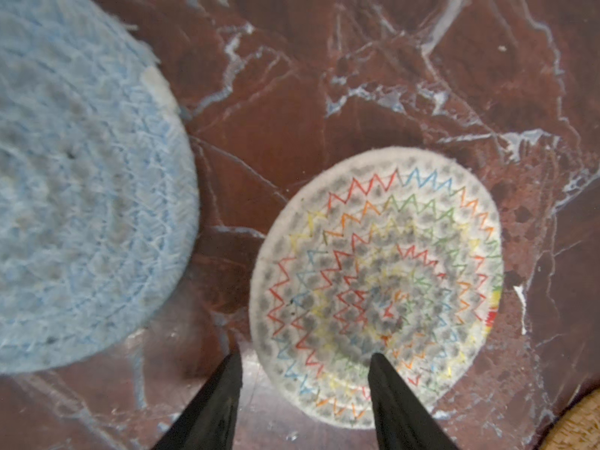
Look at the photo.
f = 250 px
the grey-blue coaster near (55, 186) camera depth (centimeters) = 7.1
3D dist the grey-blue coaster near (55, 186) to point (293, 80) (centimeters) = 7.4
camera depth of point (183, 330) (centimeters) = 9.2
